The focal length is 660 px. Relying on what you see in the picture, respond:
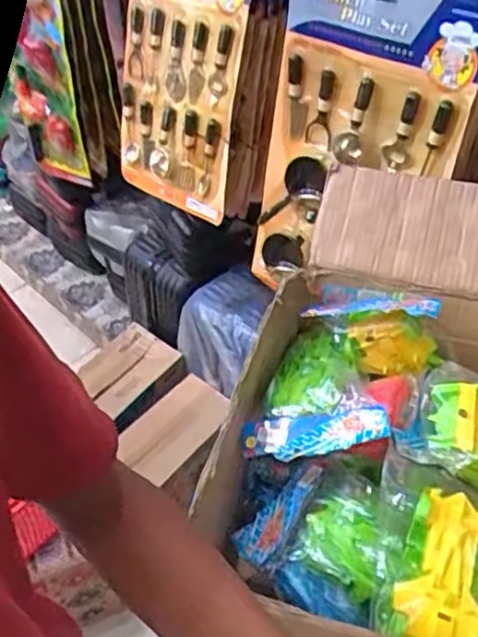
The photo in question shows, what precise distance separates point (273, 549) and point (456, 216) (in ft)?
1.46

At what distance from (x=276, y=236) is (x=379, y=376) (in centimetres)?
33.7

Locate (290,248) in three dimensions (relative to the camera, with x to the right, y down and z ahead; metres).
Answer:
(0.081, -0.110, 1.042)

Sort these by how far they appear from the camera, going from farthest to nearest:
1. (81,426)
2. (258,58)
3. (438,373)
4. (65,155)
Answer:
(65,155), (258,58), (438,373), (81,426)

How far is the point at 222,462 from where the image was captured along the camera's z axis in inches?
25.83

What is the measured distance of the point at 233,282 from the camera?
54.97 inches

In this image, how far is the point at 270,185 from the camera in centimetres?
103.7

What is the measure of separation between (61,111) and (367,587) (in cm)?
122.5

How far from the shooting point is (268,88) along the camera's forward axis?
993 millimetres

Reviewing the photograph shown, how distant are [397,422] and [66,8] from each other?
1108 millimetres

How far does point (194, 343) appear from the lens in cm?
146.1

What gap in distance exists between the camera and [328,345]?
822mm

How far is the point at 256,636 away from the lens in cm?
39.4

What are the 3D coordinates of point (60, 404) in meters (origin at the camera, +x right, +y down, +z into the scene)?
(-0.101, 0.049, 0.378)

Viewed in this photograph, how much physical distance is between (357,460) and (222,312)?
670 mm

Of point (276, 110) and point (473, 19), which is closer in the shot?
point (473, 19)

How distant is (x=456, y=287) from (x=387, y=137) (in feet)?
0.81

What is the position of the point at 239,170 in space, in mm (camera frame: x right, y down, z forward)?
(1, -255, 1138)

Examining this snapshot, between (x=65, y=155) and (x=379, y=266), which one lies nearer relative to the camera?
(x=379, y=266)

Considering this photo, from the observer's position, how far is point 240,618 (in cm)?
39.9

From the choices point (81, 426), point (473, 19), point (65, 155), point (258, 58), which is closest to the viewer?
point (81, 426)

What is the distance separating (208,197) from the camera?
1.11m

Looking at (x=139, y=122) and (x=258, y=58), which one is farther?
(x=139, y=122)
